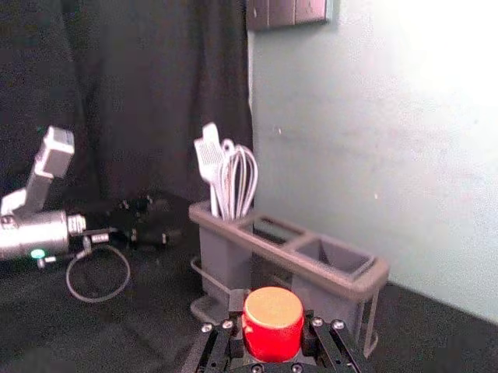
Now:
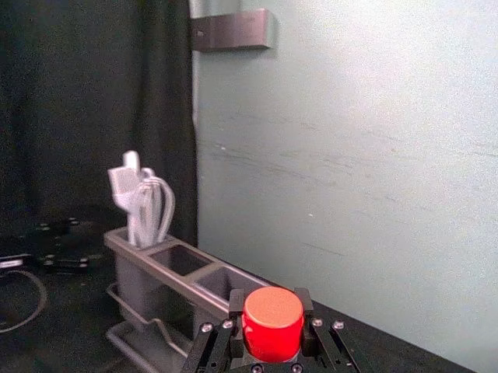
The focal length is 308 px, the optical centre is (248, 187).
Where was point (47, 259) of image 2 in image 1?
[131, 234]
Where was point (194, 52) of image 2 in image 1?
[250, 32]
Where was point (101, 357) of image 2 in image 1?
[188, 327]
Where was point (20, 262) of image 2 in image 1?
[107, 237]
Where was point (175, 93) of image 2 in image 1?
[231, 77]
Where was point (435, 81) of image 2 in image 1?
out of view
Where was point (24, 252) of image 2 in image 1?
[112, 227]
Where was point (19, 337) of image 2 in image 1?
[112, 305]
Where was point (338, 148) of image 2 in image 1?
[409, 123]
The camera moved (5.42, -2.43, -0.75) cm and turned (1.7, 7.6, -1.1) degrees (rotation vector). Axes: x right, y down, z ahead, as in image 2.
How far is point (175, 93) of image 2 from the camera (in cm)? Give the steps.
Same point in image 1: (231, 77)
Lens distortion: small
Without the rotation = (231, 77) rotated by (-1.7, -7.6, 1.1) degrees = (192, 85)
Parallax in x = 192 - 175 = 17 px
Pixels from centre = 192 - 248 = -56 px
Depth = (focal length × move right - pixels from centre × move ahead) / parallax = (308 × 5.42 - (-56) × (-0.75)) / 17 = (1669.36 - 42) / 17 = 1627.36 / 17 = 95.7 cm
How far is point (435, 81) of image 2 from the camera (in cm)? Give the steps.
Same point in image 1: out of view, so can't triangulate
Depth by eye ≈ 62.4 cm
